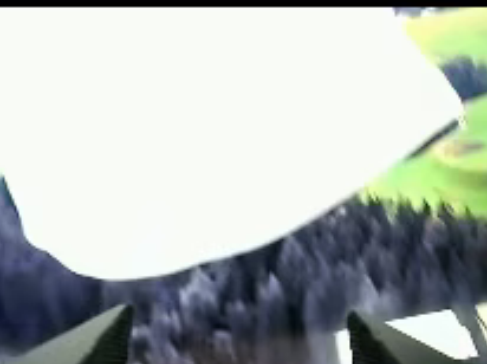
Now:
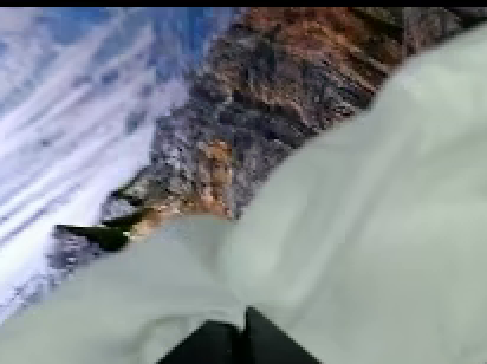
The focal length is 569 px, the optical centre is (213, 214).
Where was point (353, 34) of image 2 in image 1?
out of view
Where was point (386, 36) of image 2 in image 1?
out of view
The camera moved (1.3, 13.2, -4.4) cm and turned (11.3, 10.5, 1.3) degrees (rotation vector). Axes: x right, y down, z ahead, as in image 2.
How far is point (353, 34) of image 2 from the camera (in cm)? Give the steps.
Match in image 1: out of view, so can't triangulate
Depth: about 49.9 cm
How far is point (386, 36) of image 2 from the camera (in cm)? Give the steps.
Match in image 1: out of view, so can't triangulate
Depth: about 51.0 cm
